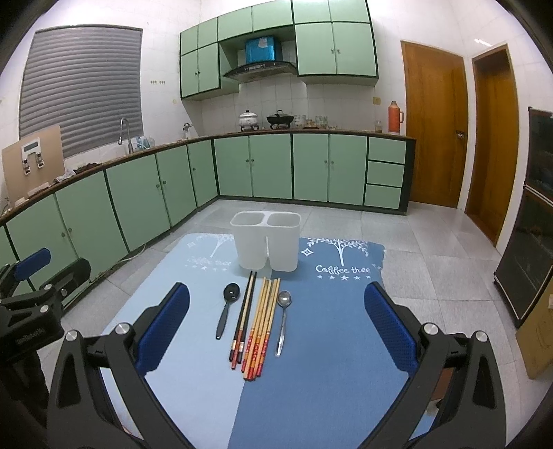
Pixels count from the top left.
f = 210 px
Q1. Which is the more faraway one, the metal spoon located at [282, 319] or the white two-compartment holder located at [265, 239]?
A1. It would be the white two-compartment holder.

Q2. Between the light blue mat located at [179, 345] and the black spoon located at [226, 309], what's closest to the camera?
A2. That's the light blue mat.

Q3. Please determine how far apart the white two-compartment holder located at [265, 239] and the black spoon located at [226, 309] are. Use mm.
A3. 174 mm

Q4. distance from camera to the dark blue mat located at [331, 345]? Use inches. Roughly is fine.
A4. 12 in from the camera.

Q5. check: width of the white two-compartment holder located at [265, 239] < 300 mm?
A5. yes

